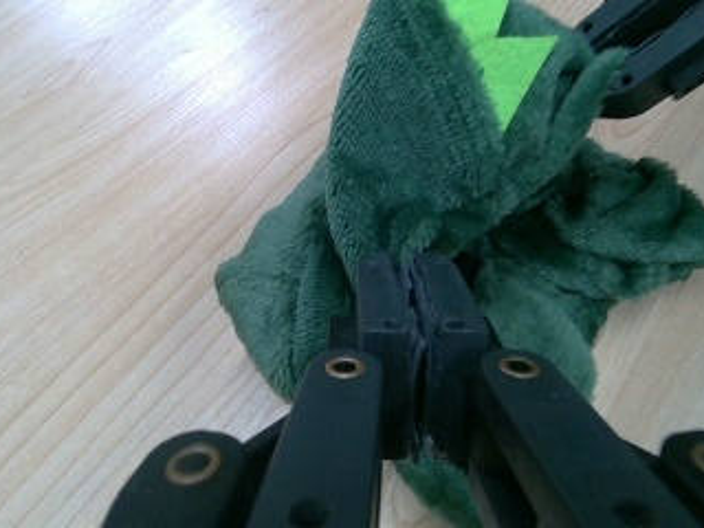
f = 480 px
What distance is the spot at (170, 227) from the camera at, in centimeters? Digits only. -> 21.4
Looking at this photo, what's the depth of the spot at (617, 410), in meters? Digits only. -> 0.166
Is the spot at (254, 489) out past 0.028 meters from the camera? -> Yes
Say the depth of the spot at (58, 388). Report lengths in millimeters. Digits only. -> 180
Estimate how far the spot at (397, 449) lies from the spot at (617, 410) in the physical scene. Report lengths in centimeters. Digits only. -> 12.5
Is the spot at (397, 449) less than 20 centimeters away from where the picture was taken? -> Yes
